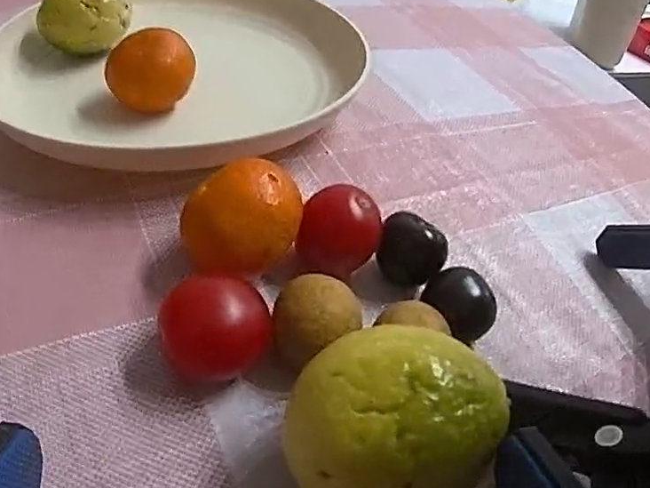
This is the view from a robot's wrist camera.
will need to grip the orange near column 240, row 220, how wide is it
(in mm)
40 mm.
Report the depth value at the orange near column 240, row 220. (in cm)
16.1 cm.
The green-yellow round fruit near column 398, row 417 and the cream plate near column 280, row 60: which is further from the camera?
The cream plate.
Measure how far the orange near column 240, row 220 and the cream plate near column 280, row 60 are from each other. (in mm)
162 mm.
